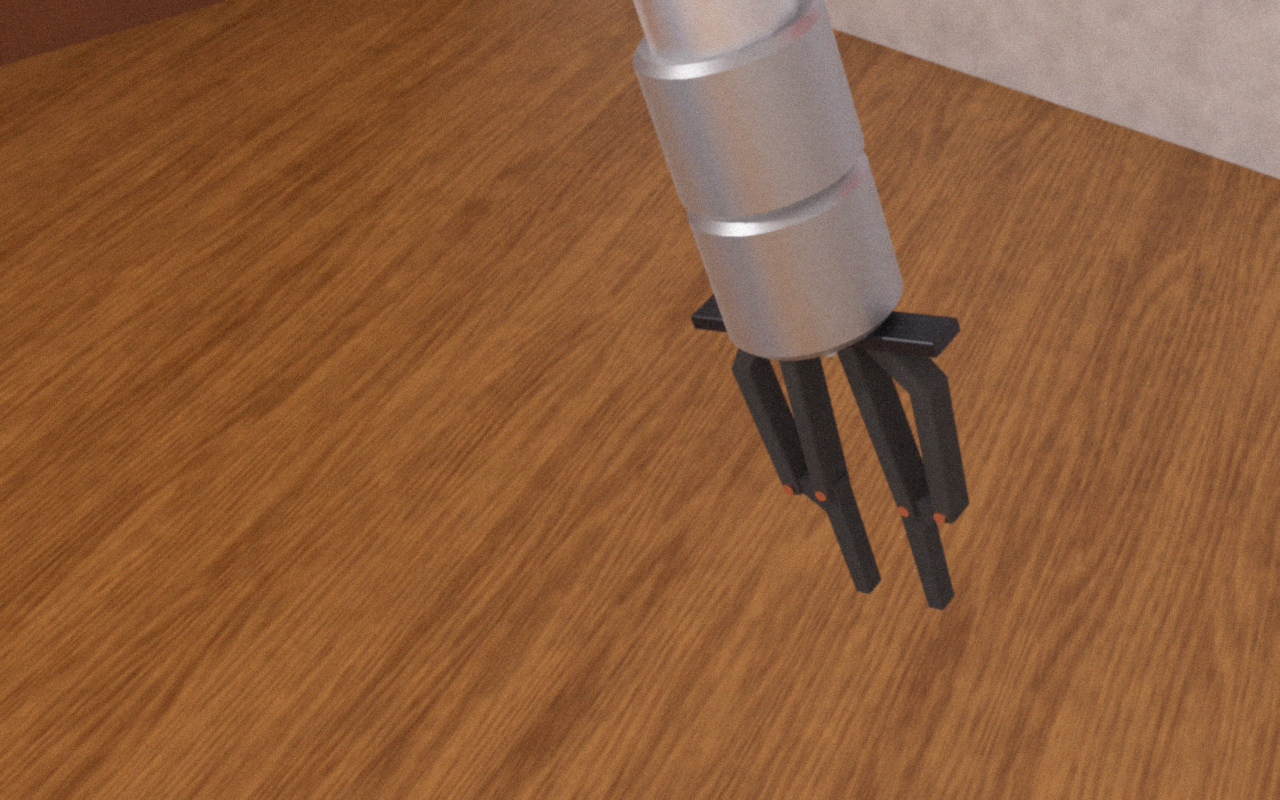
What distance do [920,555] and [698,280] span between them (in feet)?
6.46

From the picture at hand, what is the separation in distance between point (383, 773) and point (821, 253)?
1.31 metres

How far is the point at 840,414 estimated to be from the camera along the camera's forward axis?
229.8 centimetres

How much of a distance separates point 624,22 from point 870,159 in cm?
81.3

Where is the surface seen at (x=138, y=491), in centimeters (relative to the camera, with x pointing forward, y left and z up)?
(226.4, 60.9, -11.1)

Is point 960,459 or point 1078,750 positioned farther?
point 1078,750

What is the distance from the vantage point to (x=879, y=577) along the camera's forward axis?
712 millimetres

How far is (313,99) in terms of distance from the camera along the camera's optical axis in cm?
333.8

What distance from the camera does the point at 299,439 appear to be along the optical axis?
2.34 metres

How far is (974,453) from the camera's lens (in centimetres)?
220.2

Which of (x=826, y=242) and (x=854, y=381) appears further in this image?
(x=854, y=381)

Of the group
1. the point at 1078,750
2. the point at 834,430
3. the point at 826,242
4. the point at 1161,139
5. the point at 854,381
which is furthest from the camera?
the point at 1161,139

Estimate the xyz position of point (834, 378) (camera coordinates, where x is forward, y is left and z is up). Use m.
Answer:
(2.373, -0.248, 0.027)

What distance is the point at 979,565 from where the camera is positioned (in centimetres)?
201.4

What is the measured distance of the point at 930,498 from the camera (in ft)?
2.16

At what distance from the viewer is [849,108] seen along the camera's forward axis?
58.9 centimetres

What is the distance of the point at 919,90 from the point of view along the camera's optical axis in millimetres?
3169

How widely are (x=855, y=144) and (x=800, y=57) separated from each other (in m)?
0.04

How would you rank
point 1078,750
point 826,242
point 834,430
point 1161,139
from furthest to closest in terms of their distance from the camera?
point 1161,139 > point 1078,750 > point 834,430 > point 826,242

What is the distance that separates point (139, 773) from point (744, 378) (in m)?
1.32

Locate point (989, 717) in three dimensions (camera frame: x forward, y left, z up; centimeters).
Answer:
(180.5, -33.9, -30.8)

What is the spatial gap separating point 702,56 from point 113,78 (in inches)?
123.96

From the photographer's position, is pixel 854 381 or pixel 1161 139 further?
pixel 1161 139
